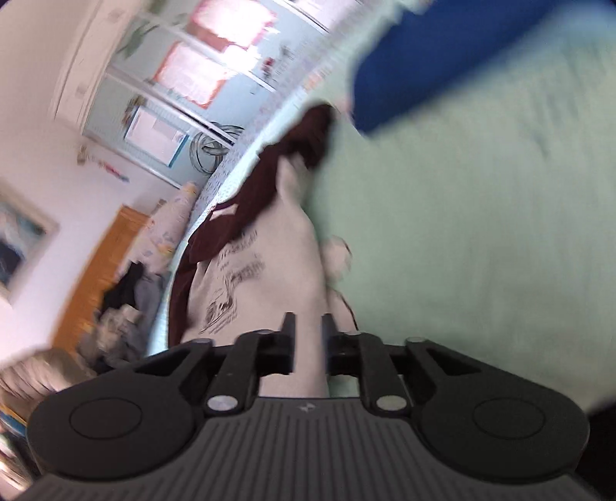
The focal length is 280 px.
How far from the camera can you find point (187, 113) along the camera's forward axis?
7.464 feet

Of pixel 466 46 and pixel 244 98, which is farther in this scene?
pixel 244 98

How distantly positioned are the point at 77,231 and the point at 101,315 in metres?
1.101

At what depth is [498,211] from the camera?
13.0 cm

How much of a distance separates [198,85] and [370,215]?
259.2 cm

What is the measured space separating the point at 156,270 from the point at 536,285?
141.2 centimetres

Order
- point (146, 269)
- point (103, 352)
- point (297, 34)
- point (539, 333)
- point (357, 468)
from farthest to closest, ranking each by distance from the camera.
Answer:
point (297, 34)
point (146, 269)
point (103, 352)
point (539, 333)
point (357, 468)

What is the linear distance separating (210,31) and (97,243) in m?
1.930

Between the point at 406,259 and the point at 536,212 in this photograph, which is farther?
the point at 406,259

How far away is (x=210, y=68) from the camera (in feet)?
6.677

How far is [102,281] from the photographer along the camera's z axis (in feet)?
4.833

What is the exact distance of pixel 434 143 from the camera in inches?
7.86

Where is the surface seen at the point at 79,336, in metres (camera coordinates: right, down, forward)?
(-1.284, 0.501, 1.149)

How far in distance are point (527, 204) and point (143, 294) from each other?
1257 mm

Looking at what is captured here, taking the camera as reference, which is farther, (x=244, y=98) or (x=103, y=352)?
(x=244, y=98)

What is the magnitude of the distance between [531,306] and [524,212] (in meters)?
0.051

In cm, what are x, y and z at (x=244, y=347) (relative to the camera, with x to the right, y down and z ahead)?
(-1.9, 3.0, 7.9)

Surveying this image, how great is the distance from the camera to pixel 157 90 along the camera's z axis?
206.7 cm

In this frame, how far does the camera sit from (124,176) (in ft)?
7.300

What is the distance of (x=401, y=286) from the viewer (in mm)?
166

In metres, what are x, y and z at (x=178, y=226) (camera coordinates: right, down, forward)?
(-0.770, -0.125, 1.562)

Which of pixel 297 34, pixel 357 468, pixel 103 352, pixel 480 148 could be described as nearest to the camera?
pixel 357 468

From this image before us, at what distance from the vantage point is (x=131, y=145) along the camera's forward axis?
2329 millimetres
